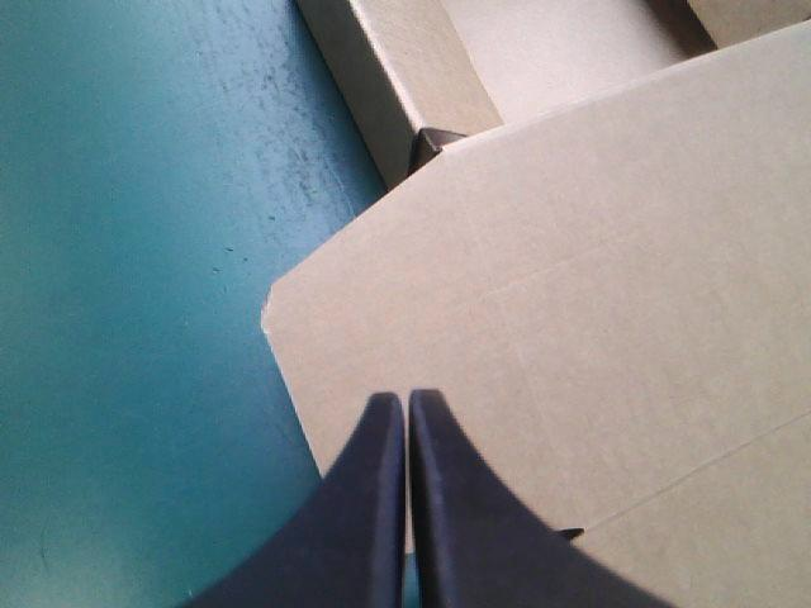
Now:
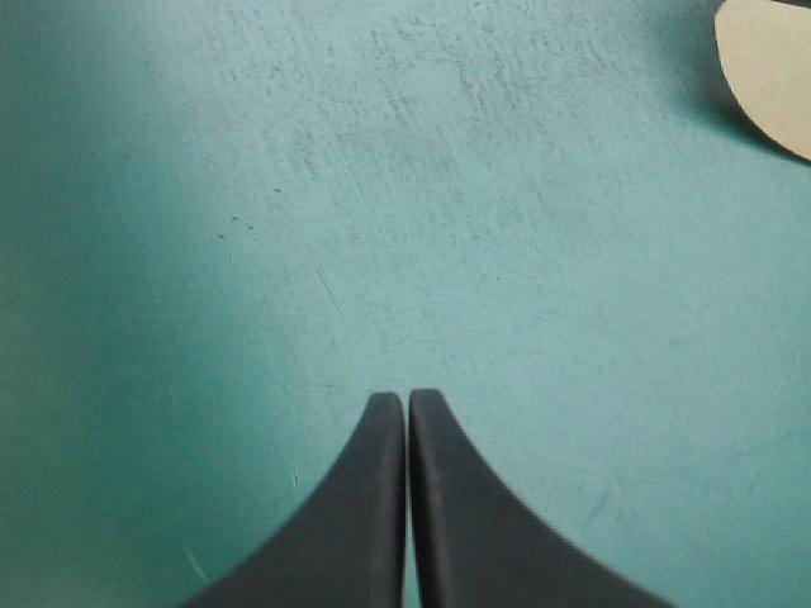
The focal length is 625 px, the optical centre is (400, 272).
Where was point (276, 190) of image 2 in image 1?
[272, 217]
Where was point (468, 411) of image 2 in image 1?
hidden
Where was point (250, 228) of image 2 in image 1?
[245, 260]
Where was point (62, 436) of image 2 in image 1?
[64, 481]
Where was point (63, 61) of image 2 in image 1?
[44, 66]
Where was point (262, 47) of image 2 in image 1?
[255, 51]
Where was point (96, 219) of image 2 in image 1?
[87, 250]
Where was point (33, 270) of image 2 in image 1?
[25, 306]
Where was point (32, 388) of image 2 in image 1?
[31, 432]
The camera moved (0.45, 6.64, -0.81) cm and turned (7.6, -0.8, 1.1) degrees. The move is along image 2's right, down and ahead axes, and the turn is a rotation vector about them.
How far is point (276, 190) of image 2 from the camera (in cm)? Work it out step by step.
Match in image 1: (272, 217)
Lens distortion: small
Corrected for the turn = (272, 217) rotated by (-7.6, 0.8, -1.1) degrees = (281, 302)
Parallax in y = 302 − 190 = 112 px
Pixels from centre = 302 − 272 = 30 px
Depth = (focal length × move down − pixels from centre × move ahead) / parallax = (625 × 6.64 − 30 × (-0.81)) / 112 = (4150 − (-24.3)) / 112 = 4174.3 / 112 = 37.3 cm
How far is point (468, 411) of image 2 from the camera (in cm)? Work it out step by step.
Match in image 1: hidden, so can't triangulate
Depth ≈ 31.9 cm
